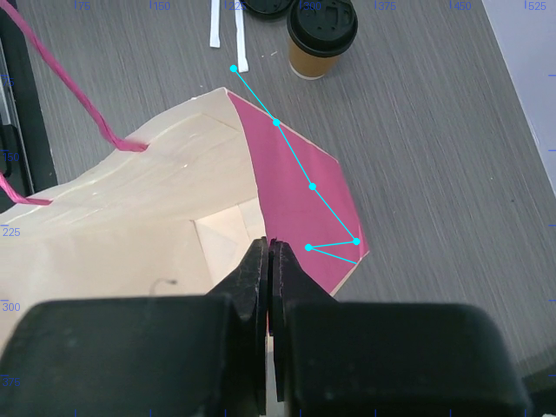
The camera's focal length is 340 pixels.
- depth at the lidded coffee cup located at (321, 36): 15.9 inches
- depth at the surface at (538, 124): 20.9 inches
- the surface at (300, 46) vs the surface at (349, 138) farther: the surface at (349, 138)
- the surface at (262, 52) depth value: 19.8 inches
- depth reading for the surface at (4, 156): 17.0 inches
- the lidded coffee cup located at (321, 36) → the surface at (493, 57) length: 13.2 inches
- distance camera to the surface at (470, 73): 21.2 inches
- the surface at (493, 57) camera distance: 21.6 inches
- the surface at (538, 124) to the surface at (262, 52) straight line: 17.5 inches
